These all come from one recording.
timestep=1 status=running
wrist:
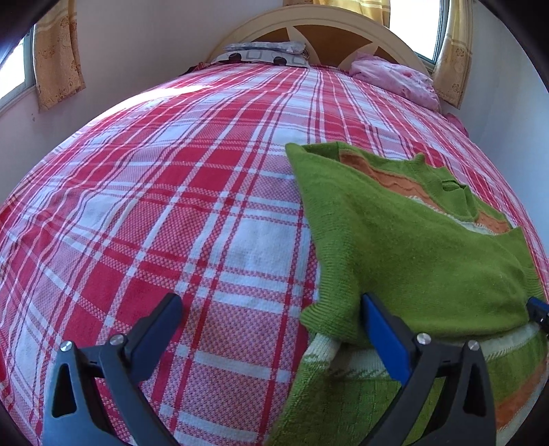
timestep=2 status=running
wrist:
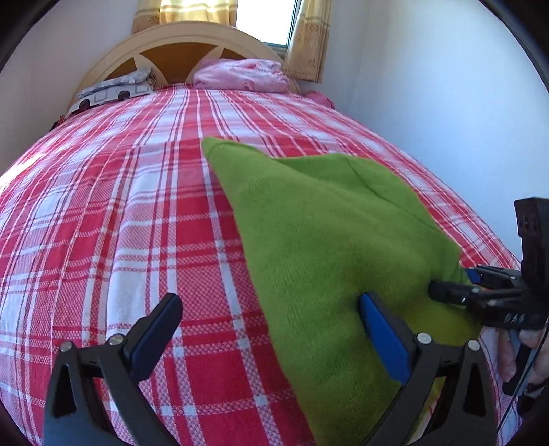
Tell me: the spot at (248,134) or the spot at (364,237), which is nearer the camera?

spot at (364,237)

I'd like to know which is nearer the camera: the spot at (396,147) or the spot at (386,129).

spot at (396,147)

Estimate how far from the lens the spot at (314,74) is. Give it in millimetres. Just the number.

1263

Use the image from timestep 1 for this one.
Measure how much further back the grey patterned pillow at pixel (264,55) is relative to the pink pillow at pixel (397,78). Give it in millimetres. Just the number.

147

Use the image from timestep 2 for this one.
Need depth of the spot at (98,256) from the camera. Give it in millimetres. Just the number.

141

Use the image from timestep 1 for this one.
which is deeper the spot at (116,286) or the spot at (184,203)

spot at (184,203)

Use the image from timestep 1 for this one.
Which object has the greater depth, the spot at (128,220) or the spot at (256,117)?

spot at (256,117)

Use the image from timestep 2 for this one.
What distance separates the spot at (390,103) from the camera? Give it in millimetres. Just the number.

1246

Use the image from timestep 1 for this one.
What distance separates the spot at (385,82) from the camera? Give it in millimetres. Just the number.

782

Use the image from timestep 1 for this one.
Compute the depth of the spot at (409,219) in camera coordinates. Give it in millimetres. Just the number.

134

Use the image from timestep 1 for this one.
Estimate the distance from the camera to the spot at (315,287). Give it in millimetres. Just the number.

121

